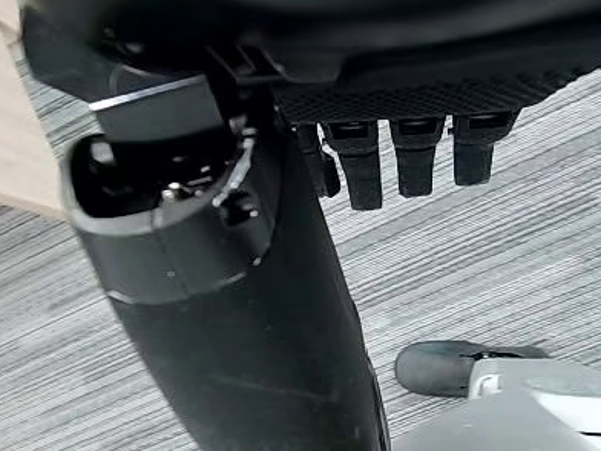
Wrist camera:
**Which object lies further away from the lens, pixel (311,408) or pixel (85,395)? Return JSON.**
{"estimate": "pixel (85,395)"}

**Tell me if pixel (115,335) is farther away than pixel (377,441). Return JSON.**
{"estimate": true}

**quick q: pixel (500,260) farther from cam than pixel (442,66)? Return JSON.**
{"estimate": true}

**i need the depth for pixel (431,338)
Report lengths in cm. No need to be exact. Return JSON.**
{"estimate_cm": 58}

